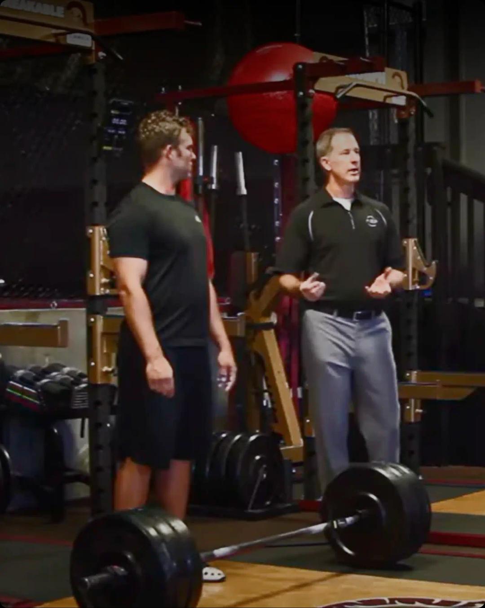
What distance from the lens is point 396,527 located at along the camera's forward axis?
6.16 metres

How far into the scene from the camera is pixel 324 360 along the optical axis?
21.6 ft

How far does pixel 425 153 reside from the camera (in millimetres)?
10841

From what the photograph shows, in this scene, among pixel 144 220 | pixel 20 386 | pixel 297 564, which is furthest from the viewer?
pixel 20 386

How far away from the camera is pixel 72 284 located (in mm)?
9626

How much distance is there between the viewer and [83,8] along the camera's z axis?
6.70 m

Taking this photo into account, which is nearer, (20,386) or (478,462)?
(20,386)

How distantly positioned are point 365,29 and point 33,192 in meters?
4.24

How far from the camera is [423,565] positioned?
6.37 metres

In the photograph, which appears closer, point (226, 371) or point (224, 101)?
point (226, 371)

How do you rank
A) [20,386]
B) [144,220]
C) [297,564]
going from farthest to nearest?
[20,386]
[297,564]
[144,220]

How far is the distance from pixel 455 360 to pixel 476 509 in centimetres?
286

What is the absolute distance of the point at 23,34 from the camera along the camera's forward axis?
6.46 m

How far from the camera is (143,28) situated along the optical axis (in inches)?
259

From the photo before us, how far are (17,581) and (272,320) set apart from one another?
3081mm

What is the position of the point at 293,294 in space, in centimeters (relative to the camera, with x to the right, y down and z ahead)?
(19, -3, 668)

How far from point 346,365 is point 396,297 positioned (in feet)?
14.3

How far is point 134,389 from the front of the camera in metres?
5.38

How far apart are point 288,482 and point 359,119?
4631 millimetres

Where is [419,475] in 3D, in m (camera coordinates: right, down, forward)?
(0.83, 0.80, 8.57)

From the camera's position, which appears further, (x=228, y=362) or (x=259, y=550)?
(x=259, y=550)

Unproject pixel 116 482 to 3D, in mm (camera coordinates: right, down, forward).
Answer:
(-394, 554, 5680)

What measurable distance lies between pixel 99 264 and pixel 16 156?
102 inches
